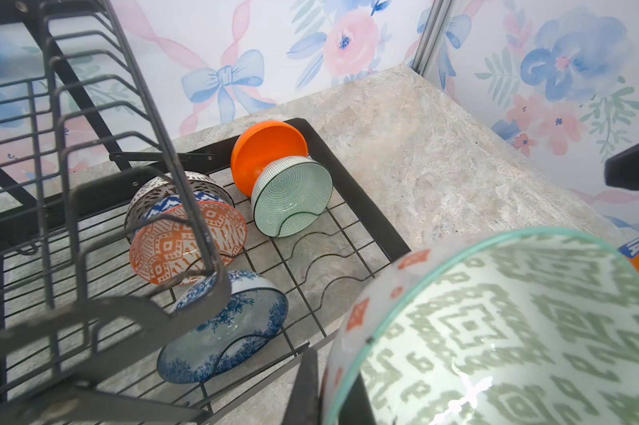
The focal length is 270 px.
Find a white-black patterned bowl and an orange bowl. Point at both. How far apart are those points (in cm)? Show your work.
White-black patterned bowl: pixel (148, 195), depth ≈ 26.6 cm
Orange bowl: pixel (269, 151), depth ≈ 37.4 cm
Difference across the image ≈ 11.6 cm
Depth difference = 37.4 - 26.6 = 10.8 cm
Straight-line distance = √(difference across the image² + depth difference²) = √(11.6² + 10.8²) = 15.8 cm
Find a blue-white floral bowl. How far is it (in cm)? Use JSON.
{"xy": [223, 337], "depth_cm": 29.1}
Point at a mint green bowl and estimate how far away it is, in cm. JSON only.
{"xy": [293, 195], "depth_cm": 37.0}
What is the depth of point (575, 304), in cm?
9.5
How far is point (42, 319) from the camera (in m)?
0.057
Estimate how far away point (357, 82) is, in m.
0.623
